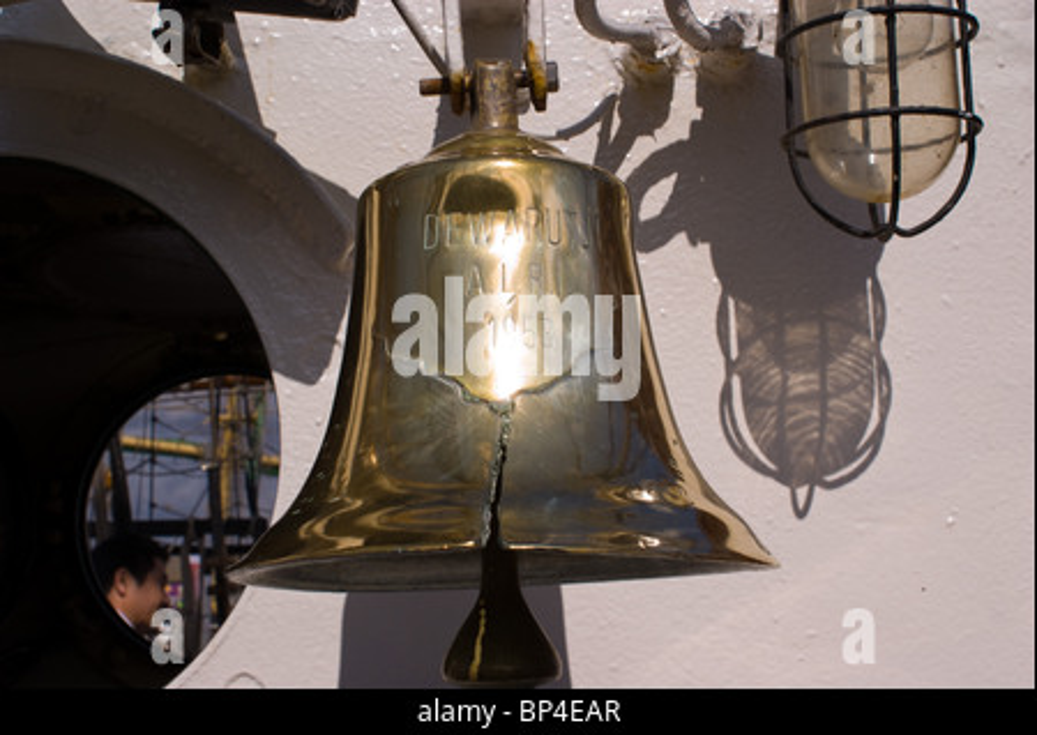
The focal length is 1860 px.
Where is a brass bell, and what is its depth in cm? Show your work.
Pixel: (498, 399)
Edge pixels: (498, 63), (498, 680)
Size in pixels = 680 - 63 = 617 px
Real size: about 40.0 cm
Distance = focal length * real size / size in pixels = 1860 * 40.0 / 617 = 120.6 cm
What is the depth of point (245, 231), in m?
1.58
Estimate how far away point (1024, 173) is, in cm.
155.9
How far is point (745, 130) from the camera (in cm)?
157.7
